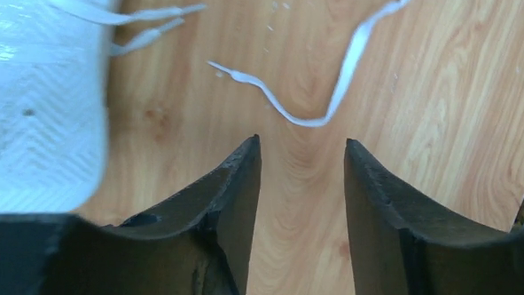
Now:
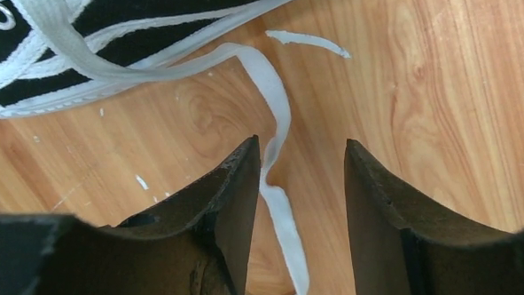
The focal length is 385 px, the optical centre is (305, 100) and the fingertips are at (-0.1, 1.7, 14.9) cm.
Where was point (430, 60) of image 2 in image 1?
[487, 22]
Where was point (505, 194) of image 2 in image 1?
[474, 121]
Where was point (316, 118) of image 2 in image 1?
[413, 16]
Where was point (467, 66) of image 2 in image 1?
[501, 37]
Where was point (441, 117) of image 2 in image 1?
[472, 57]
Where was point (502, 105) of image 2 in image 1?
[503, 69]
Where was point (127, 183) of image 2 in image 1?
out of view
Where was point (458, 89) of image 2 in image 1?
[490, 47]
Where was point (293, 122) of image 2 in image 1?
[399, 9]
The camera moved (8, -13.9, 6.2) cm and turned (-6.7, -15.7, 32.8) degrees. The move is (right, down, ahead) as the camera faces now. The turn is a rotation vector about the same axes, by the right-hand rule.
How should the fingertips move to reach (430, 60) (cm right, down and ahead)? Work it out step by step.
Match in image 1: (487, 22)
Lens distortion: small
Corrected for the turn = (487, 22) rotated by (6.7, 15.7, -32.8) degrees = (538, -183)
Disparity in y = -183 - 60 = -243 px
Pixels from centre = -183 - 100 = -283 px
Depth = (focal length · move down - pixels from centre · move ahead) / disparity = (385 · (-13.9) - (-283) · 6.2) / (-243) = (-5351.5 - (-1754.6)) / (-243) = -3596.9 / (-243) = 14.8 cm
Right of the camera = (x - centre x) · depth / focal length = (430 - 305) · 14.8 / 385 = 4.8 cm
Down from the camera = (y - centre y) · depth / focal length = (60 - 100) · 14.8 / 385 = -1.5 cm
Offset = (right, down, depth) - fingertips = (4.8, -1.5, 14.8) - (-0.1, 1.7, 14.9) = (4.9, -3.2, -0.1) cm
Would closing now pinch that exact spot? no
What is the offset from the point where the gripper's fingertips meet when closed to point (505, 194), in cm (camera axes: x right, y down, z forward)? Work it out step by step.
Match in image 1: (474, 121)
Lens distortion: small
Corrected for the turn = (474, 121) rotated by (6.7, 15.7, -32.8) degrees = (585, -70)
Disparity in y = -70 - 194 = -264 px
Pixels from centre = -70 - 100 = -170 px
Depth = (focal length · move down - pixels from centre · move ahead) / disparity = (385 · (-13.9) - (-170) · 6.2) / (-264) = (-5351.5 - (-1054)) / (-264) = -4297.5 / (-264) = 16.3 cm
Right of the camera = (x - centre x) · depth / focal length = (505 - 305) · 16.3 / 385 = 8.5 cm
Down from the camera = (y - centre y) · depth / focal length = (194 - 100) · 16.3 / 385 = 4.0 cm
Offset = (right, down, depth) - fingertips = (8.5, 4.0, 16.3) - (-0.1, 1.7, 14.9) = (8.6, 2.3, 1.4) cm
Would closing now pinch that exact spot? no
